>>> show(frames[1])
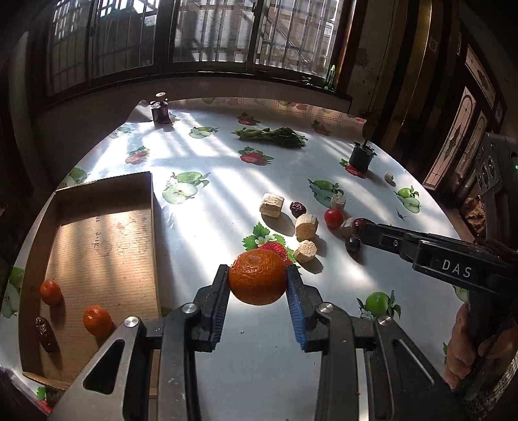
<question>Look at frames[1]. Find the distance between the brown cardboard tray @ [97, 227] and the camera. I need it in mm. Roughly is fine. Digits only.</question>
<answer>223</answer>
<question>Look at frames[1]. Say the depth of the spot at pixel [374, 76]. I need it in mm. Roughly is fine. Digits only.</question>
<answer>1030</answer>
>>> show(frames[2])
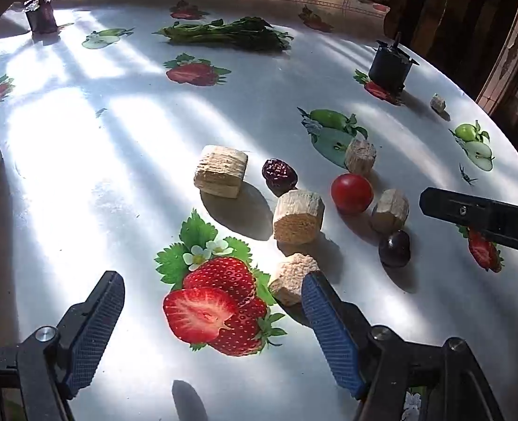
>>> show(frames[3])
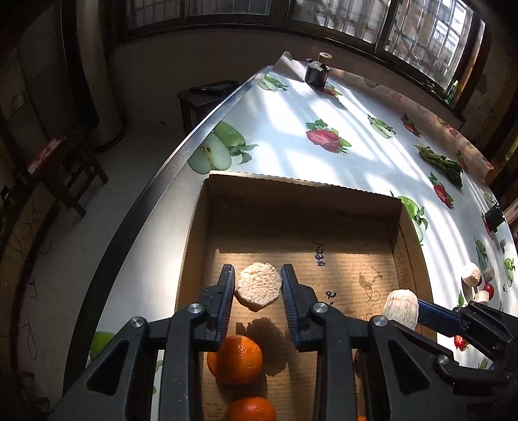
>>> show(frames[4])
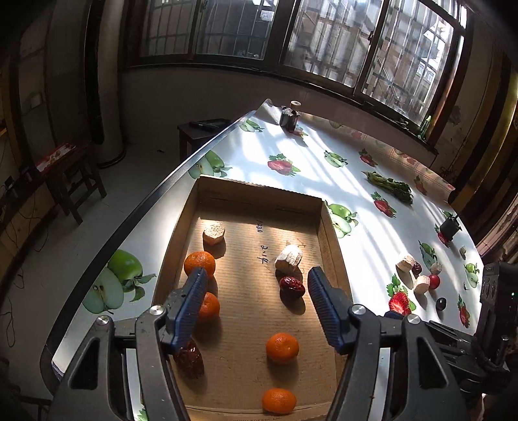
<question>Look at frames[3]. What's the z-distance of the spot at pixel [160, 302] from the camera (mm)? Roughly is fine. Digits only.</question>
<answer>128</answer>
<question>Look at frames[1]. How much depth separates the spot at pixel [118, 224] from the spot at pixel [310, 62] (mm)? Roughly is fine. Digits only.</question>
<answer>853</answer>
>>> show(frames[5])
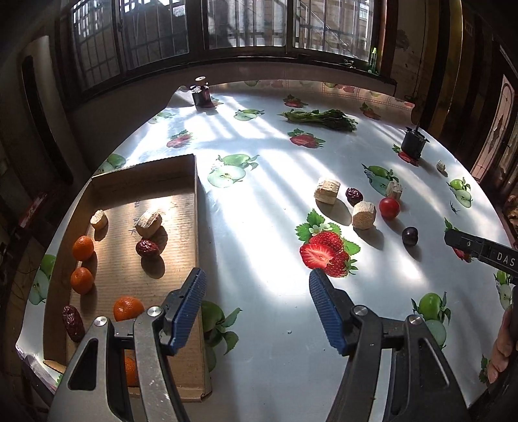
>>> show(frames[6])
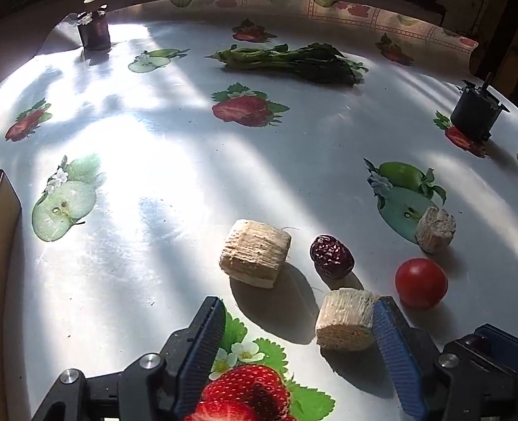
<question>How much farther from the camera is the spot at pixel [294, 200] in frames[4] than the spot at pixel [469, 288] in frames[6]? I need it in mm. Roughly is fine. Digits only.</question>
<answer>149</answer>
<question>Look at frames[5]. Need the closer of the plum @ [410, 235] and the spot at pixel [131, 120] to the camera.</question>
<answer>plum @ [410, 235]</answer>
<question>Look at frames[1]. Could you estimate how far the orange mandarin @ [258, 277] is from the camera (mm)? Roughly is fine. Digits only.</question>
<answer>104</answer>
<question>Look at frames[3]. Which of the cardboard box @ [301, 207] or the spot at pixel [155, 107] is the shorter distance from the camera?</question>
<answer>cardboard box @ [301, 207]</answer>
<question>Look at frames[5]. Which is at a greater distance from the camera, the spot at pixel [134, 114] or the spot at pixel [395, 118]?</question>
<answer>spot at pixel [134, 114]</answer>
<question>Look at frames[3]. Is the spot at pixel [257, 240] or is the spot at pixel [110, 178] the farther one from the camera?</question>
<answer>spot at pixel [110, 178]</answer>
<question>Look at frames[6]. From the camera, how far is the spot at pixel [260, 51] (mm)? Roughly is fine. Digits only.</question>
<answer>333</answer>
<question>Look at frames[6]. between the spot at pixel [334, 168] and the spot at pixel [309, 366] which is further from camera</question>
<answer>spot at pixel [334, 168]</answer>
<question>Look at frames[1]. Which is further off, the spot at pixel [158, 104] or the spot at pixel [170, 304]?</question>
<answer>spot at pixel [158, 104]</answer>
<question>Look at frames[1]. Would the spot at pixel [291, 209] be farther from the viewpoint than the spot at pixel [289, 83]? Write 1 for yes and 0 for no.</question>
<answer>0</answer>
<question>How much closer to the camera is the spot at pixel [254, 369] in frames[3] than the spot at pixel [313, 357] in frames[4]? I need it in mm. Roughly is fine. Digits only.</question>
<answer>83</answer>
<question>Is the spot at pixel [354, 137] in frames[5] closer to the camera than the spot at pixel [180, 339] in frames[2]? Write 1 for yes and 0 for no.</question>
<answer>0</answer>
